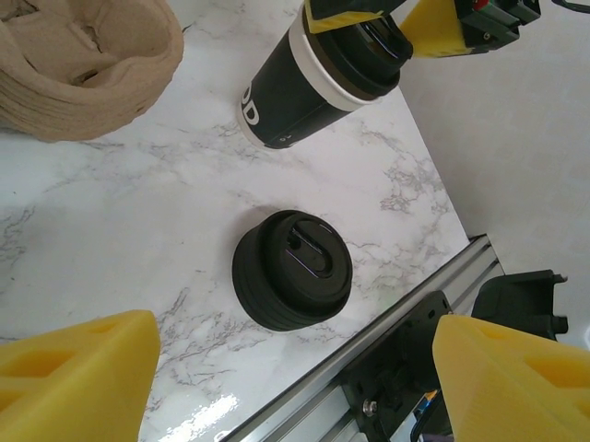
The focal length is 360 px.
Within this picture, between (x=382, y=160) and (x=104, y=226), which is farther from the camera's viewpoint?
(x=382, y=160)

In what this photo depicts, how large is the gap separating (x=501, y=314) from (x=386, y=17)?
23.5 centimetres

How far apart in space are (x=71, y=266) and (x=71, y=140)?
7.2 centimetres

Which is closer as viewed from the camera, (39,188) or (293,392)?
(39,188)

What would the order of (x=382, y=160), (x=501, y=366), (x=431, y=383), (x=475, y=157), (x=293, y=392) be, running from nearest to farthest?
(x=501, y=366)
(x=293, y=392)
(x=431, y=383)
(x=382, y=160)
(x=475, y=157)

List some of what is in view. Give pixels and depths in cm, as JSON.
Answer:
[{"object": "dark-sided paper cup", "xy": [295, 87], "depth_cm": 26.2}]

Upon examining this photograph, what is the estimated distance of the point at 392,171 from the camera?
1.530 ft

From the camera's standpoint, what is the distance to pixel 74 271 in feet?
0.680

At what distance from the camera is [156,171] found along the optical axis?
26.0 cm

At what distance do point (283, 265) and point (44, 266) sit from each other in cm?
14.0

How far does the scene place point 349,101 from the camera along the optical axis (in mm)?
256

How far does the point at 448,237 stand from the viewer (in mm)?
504

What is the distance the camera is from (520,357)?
0.223 feet

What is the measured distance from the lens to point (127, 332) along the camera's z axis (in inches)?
3.09

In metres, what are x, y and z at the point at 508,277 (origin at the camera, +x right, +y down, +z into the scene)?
(0.180, 0.048, 0.299)

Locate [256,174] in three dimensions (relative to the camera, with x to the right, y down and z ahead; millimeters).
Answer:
(-32, -41, 320)

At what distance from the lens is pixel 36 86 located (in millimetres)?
156

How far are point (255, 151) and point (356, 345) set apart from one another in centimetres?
20.0
